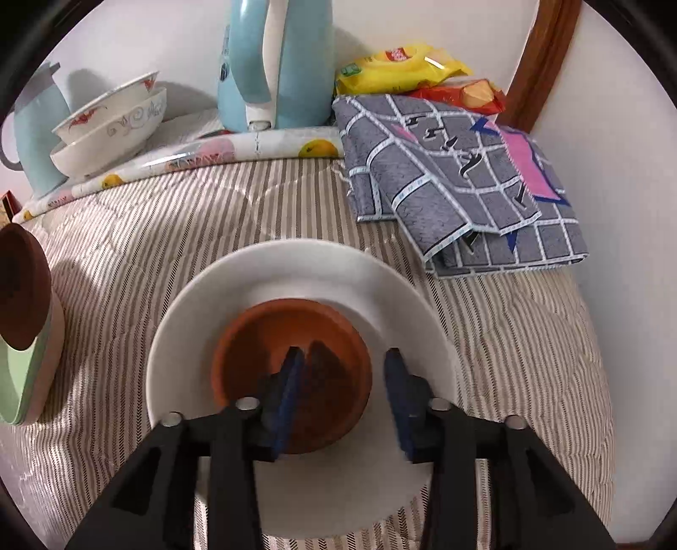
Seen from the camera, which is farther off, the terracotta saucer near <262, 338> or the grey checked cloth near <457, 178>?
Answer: The grey checked cloth
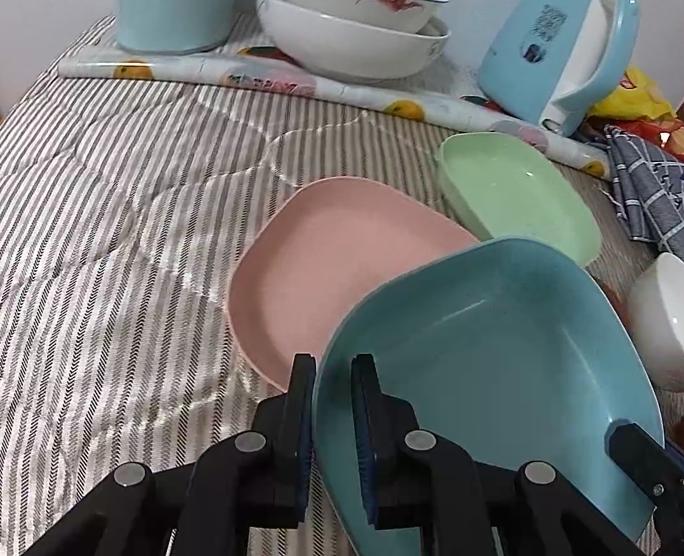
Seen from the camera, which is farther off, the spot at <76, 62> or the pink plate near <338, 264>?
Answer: The spot at <76, 62>
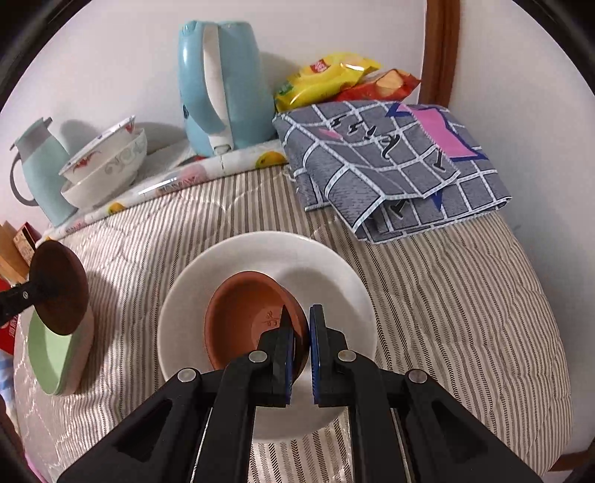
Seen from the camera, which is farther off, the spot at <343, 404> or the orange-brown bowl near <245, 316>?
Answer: The orange-brown bowl near <245, 316>
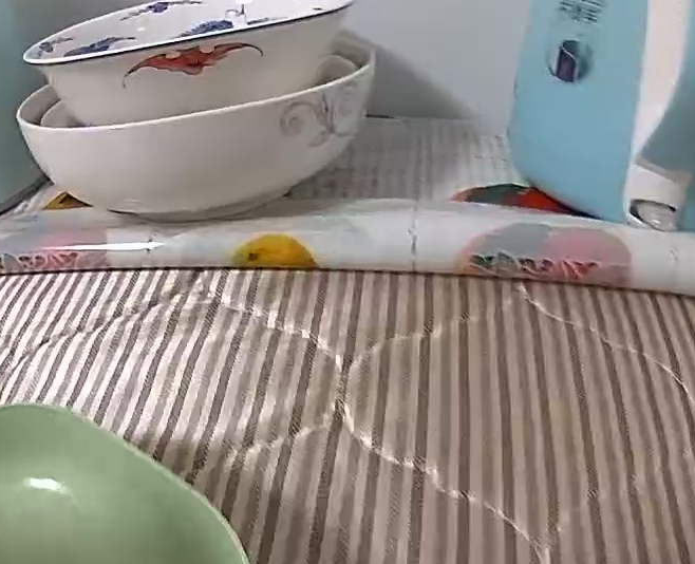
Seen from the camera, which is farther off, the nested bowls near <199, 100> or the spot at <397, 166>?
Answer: The spot at <397, 166>
